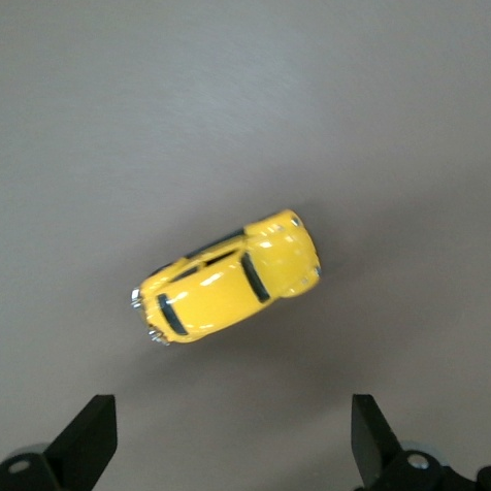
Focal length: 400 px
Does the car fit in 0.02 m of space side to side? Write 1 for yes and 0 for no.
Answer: 0
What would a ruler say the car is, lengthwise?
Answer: around 0.11 m
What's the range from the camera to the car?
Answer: around 0.21 m
